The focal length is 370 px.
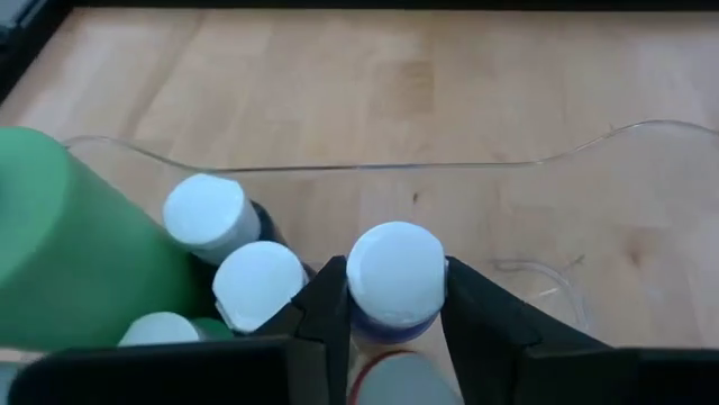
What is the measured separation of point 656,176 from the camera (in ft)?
0.756

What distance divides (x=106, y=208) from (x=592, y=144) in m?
0.273

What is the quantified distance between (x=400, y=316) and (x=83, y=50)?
392mm

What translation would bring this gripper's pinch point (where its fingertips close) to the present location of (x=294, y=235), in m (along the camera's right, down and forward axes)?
(-0.052, -0.001, 0.115)

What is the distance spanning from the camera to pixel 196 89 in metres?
0.292

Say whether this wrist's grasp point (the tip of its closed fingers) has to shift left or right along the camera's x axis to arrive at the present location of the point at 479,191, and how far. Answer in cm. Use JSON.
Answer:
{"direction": "right", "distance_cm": 6.4}

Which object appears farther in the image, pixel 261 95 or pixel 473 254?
pixel 261 95

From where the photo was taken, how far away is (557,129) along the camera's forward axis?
253 mm

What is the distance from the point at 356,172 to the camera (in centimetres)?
24.4

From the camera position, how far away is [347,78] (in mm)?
289

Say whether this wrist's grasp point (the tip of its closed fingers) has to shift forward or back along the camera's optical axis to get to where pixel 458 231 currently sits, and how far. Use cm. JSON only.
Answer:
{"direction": "forward", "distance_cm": 11.0}

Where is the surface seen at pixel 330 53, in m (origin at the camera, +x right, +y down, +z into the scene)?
(-0.027, -0.128, 0.304)

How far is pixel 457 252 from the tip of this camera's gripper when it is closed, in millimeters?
114

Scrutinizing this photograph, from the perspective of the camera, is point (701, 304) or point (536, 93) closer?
point (701, 304)

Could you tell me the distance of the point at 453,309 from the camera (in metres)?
0.087

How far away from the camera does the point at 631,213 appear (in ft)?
0.719

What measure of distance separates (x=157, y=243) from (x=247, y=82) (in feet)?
0.725

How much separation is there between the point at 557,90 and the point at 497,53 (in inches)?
2.25

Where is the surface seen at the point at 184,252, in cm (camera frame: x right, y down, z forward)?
(-5.7, 1.5, 11.6)

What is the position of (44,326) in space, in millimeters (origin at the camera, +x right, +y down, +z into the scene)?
(-68, 26, 77)

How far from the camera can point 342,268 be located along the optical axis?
0.096 metres

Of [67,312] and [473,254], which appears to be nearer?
[67,312]

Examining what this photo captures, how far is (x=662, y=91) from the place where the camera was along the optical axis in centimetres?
26.4

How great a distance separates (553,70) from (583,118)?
0.051m

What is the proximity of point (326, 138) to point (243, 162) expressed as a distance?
60 millimetres

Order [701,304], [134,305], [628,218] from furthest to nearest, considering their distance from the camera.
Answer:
1. [628,218]
2. [701,304]
3. [134,305]

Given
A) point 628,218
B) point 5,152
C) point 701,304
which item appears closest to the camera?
point 5,152
